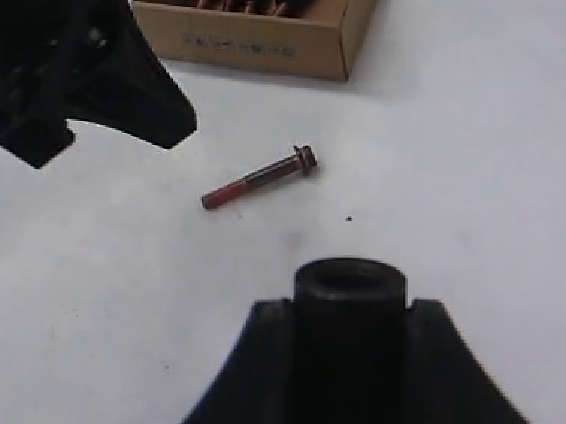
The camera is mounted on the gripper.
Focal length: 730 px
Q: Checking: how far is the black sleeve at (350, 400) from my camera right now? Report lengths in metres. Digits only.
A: 0.106
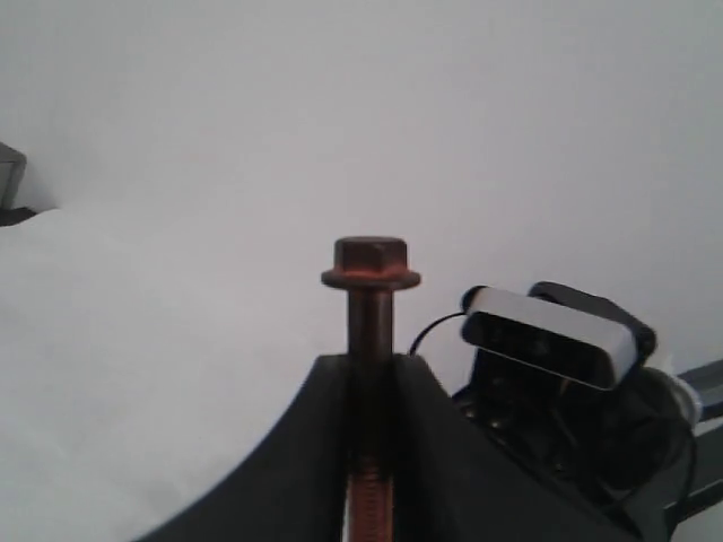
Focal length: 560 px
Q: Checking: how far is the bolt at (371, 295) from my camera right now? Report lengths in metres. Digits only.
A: 0.106
